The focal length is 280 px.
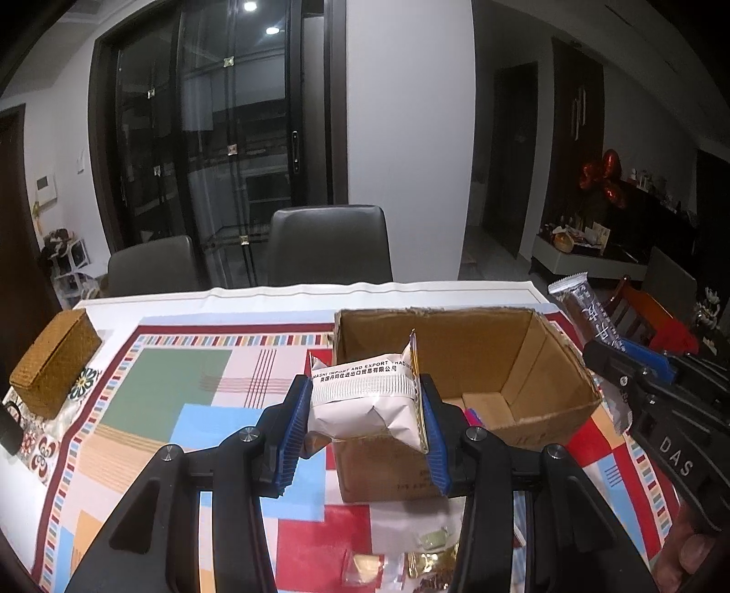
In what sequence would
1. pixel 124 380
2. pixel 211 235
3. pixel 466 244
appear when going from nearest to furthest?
pixel 124 380
pixel 211 235
pixel 466 244

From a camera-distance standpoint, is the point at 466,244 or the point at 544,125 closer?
the point at 544,125

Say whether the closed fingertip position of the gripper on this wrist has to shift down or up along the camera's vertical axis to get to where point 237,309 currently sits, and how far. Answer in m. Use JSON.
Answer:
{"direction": "up", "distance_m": 0.035}

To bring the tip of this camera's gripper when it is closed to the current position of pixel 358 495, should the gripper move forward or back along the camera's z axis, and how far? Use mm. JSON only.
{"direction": "forward", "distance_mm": 93}

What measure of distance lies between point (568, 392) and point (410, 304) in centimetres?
37.4

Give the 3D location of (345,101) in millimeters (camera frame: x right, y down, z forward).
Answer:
(-71, -889, 959)

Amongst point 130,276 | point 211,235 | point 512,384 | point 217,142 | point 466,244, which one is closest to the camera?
point 512,384

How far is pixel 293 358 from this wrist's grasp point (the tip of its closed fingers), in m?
0.322

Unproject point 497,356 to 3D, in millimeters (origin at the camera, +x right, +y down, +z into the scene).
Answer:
(168, 58, 314)

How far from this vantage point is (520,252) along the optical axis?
2.438m

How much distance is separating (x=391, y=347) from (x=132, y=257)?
2.729 ft

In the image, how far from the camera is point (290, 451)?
0.074 meters

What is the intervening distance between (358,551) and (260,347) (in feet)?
1.149

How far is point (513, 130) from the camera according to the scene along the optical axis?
87.14 inches

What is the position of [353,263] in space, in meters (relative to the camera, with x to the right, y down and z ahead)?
(-0.024, -0.141, 0.848)

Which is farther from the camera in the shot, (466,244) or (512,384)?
(466,244)

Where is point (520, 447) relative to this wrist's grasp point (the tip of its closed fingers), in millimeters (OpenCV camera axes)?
(128, 75, 49)

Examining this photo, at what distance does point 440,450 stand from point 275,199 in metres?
1.449

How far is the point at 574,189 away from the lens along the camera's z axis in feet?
5.782

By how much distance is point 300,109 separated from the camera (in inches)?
40.52

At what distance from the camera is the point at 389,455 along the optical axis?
0.170 m

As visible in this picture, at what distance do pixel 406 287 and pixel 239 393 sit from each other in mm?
405

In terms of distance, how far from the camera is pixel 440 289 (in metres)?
0.605

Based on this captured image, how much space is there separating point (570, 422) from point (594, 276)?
2.538 metres

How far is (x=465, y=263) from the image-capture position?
1.847 metres

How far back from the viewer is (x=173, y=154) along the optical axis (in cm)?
109.1

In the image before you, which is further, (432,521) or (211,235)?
(211,235)
